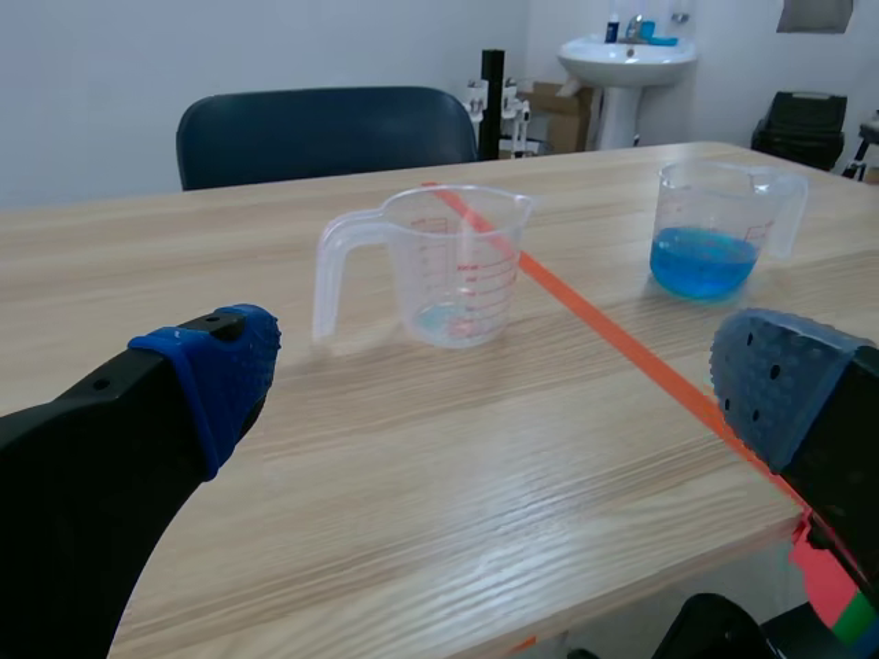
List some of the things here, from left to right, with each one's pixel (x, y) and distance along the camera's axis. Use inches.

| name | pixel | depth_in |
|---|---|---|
| dark blue chair | [260, 137] | 29.7 |
| clear plastic measuring cup | [455, 249] | 12.1 |
| cardboard box | [567, 128] | 100.0 |
| soap bottle | [611, 35] | 96.5 |
| white pedestal sink | [622, 72] | 86.4 |
| metal faucet | [635, 26] | 94.8 |
| clear plastic measuring cup | [714, 221] | 15.0 |

